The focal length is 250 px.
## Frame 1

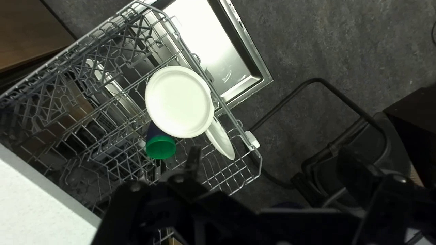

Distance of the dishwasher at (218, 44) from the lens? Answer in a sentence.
I'd say 40.6 inches.
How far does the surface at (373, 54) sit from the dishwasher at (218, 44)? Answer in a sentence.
I get 38.7 inches.
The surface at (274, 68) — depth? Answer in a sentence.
Its depth is about 53.6 inches.
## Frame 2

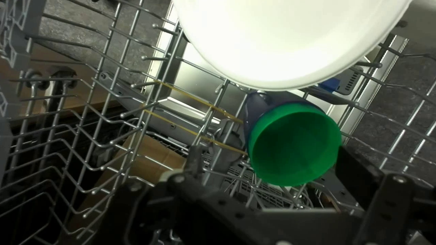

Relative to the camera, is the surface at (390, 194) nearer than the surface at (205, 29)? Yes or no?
Yes
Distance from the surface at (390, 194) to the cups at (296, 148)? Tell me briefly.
Roughly 5.5 inches in a straight line.
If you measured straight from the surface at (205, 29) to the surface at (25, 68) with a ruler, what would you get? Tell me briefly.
Approximately 5.4 inches.
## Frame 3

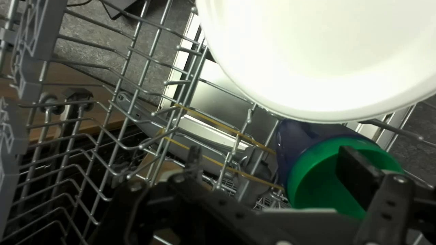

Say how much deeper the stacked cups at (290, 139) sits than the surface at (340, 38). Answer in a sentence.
The stacked cups at (290, 139) are farther by 1.9 inches.
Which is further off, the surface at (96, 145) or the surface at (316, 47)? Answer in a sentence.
The surface at (96, 145) is the more distant one.
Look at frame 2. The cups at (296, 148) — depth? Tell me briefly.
9.3 inches, roughly.
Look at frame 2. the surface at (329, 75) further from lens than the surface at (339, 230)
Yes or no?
Yes
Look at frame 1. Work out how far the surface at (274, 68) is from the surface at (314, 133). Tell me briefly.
20.3 inches
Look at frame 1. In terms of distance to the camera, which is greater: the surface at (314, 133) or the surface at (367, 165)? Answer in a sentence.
The surface at (314, 133) sits farther back.
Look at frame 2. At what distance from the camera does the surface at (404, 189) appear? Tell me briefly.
4.1 inches, roughly.
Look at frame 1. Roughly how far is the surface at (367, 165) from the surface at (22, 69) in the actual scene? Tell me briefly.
approx 31.0 inches
